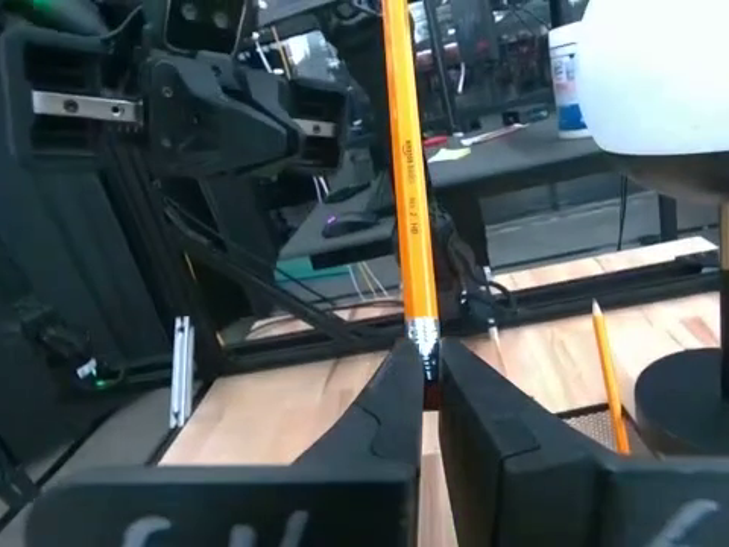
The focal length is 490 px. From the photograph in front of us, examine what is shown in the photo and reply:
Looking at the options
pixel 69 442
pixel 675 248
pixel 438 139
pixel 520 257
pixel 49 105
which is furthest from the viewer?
pixel 520 257

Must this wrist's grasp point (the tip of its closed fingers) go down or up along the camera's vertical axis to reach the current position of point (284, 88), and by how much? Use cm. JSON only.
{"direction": "up", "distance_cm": 10.7}

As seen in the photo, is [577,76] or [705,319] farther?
[705,319]

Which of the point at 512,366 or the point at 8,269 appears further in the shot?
the point at 8,269

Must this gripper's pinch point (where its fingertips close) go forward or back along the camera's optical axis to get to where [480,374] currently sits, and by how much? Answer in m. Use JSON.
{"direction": "back", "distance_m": 0.024}

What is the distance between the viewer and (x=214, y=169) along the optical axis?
237 millimetres

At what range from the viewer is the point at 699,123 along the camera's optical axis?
292 mm

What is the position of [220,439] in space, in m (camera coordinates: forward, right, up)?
(0.595, -0.171, -0.199)

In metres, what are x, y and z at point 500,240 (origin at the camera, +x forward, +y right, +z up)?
(3.324, 0.925, 0.221)

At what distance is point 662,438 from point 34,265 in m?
2.178

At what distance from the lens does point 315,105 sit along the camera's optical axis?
236 millimetres

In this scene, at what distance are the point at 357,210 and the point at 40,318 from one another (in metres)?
0.755

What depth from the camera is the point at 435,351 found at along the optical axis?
10.3 centimetres

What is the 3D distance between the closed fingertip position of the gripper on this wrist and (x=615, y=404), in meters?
0.282

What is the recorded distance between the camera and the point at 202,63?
0.233 m

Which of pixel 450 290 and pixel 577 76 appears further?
pixel 450 290

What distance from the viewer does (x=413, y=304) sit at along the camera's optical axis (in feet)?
0.354

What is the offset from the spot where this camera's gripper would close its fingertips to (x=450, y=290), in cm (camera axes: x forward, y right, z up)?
(55.0, 10.1, -0.4)

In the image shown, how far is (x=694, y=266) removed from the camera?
66.3cm

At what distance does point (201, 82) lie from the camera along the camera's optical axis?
227 millimetres

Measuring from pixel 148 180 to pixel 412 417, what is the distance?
2.116 feet

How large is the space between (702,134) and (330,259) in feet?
2.765

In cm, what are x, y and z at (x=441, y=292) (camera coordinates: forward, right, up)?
(66.2, 10.4, -2.6)

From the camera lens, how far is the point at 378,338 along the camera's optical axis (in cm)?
69.6

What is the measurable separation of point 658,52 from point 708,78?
0.036 meters

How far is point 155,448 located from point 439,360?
0.616 m

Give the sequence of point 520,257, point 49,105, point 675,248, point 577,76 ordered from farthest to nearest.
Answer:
point 520,257 > point 675,248 > point 577,76 > point 49,105
